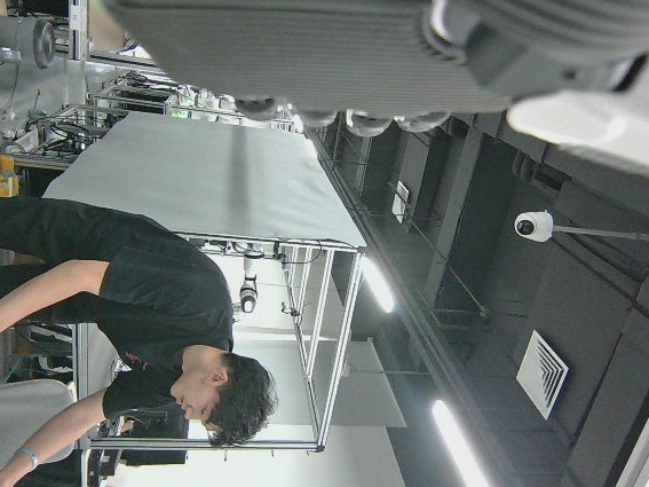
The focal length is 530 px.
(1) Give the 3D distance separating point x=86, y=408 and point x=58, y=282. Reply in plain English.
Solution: Going straight from point x=86, y=408 to point x=58, y=282 covers 39.6 centimeters.
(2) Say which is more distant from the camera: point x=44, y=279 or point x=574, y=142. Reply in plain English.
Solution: As for point x=44, y=279 and point x=574, y=142, the farther away is point x=44, y=279.
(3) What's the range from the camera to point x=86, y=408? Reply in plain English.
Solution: The range from the camera to point x=86, y=408 is 134.2 centimeters.
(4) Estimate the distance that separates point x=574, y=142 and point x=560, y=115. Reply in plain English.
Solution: The segment joining point x=574, y=142 and point x=560, y=115 has a length of 1.1 centimeters.
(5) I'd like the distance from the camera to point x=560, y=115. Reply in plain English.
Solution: The depth at point x=560, y=115 is 9.6 centimeters.
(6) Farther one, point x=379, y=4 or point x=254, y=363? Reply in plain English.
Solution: For point x=379, y=4 versus point x=254, y=363, the deeper object is point x=254, y=363.
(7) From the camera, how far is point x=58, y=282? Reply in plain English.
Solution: The camera is separated from point x=58, y=282 by 113.5 centimeters.
